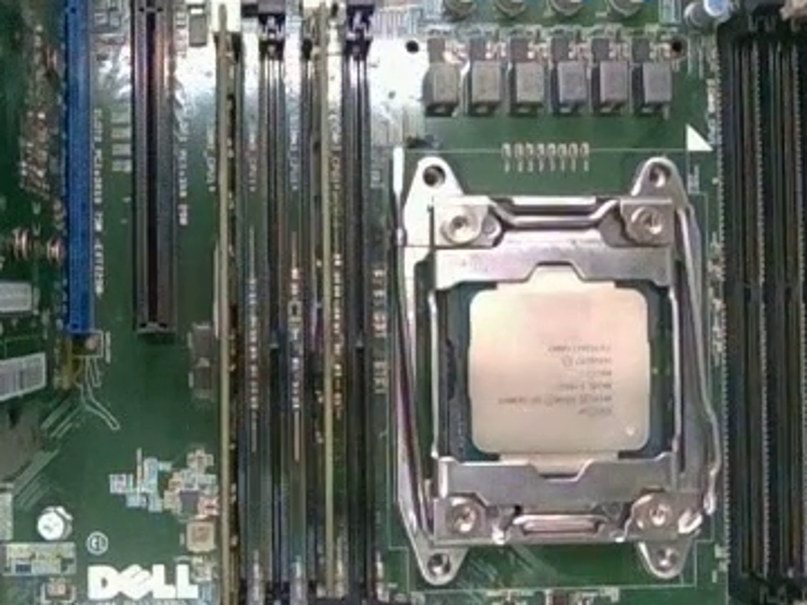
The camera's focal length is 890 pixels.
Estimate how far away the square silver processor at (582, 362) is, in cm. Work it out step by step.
True size ≈ 7.5 cm
Endpoints: (395, 367), (705, 359)
Size in pixels = √((705 - 395)² + (367 - 359)²) = 310 px
Depth = focal length · true size / size in pixels = 890 · 7.5 / 310 = 21.5 cm
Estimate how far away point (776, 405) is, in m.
0.22
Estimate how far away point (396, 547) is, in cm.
21.6
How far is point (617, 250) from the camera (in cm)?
21.2
